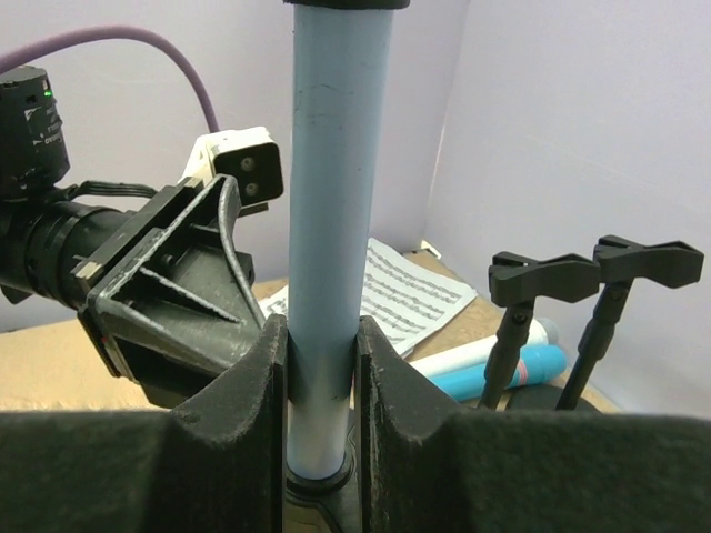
- distance from camera to the spot at pixel (x=268, y=198) (centimeters)? Leave out the unit.
= 30.5
- distance from camera to the spot at pixel (x=556, y=280) (centimeters)? Leave out the unit.
= 37.2
- distance from camera to the spot at pixel (x=478, y=211) (centimeters)? Leave out the unit.
= 76.4
- distance from camera to the spot at pixel (x=2, y=171) (centimeters)? Leave out the unit.
= 21.7
- distance from camera to the spot at pixel (x=492, y=77) (centimeters)? Leave out the unit.
= 70.1
- distance from camera to the spot at pixel (x=263, y=188) (centimeters)? Leave out the unit.
= 30.0
- What's the distance to the spot at pixel (x=237, y=278) from the camera position (centimeters)? Leave out the unit.
= 21.0
- Determine the distance from the spot at pixel (x=556, y=280) to the spot at pixel (x=478, y=211). Report lengths in centimeters. Leave out the unit.
= 40.5
